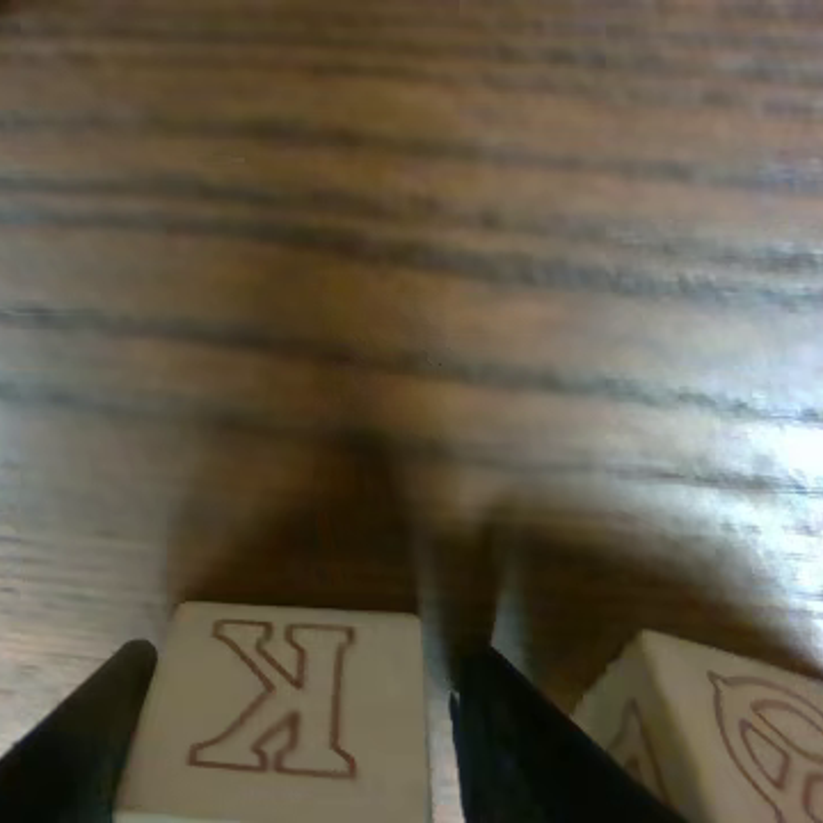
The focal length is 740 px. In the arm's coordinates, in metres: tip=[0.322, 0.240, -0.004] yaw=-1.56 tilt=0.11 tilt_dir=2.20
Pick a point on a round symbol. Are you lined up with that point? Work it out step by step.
Round symbol: at (737, 744)
Where the gripper would land: (308, 653)
Gap right in the image ≈ 0.046 m
Gap up in the image ≈ 0.010 m (measured parallel to the ground, though from here the point appears below the landing spot)
Image right, in the arm's axes = (cos(yaw), sin(yaw)) = (cos(-1.56), sin(-1.56)) = (0.011, -1.000)
Image up, in the arm's axes = (-sin(yaw), cos(yaw)) = (1.000, 0.011)
Move = gap right · image right + gap up · image up = 0.046 · (0.011, -1.000) + 0.010 · (1.000, 0.011) = (0.011, -0.046) m
Target = tip + move = (0.322, 0.240) + (0.011, -0.046) = (0.333, 0.194) m
Distance to move = √(0.011² + (-0.046)²) = 0.047 m
Lined up (within 0.02 m)? 0.047 ≥ 0.02, so no
